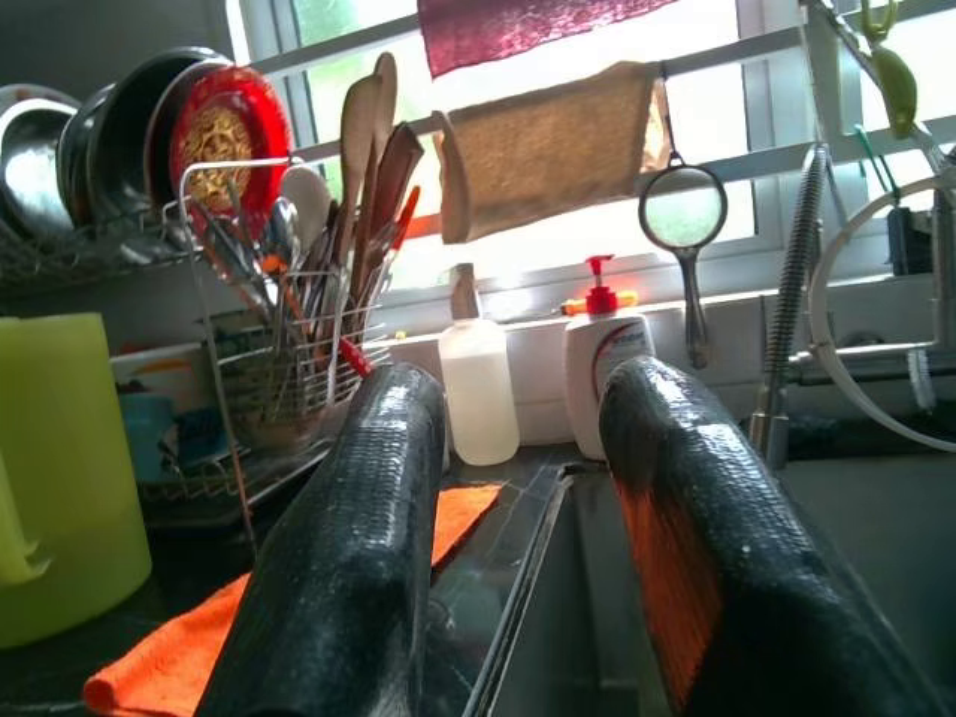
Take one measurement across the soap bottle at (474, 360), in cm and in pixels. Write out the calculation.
Real span ≈ 20.0 cm
Edges: (461, 264), (488, 464)
Span in the image = √((488 - 461)² + (464 - 264)²) = 202 px
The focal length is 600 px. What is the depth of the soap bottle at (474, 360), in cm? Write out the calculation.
Distance from the camera = focal length · real span / span in the image = 600 · 20.0 / 202 = 59.4 cm
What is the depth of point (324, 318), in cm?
52.8
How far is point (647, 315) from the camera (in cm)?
59.5
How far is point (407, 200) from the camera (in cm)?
60.6
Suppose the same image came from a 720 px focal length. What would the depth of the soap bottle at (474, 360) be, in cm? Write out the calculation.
Distance from the camera = focal length · real span / span in the image = 720 · 20.0 / 202 = 71.3 cm
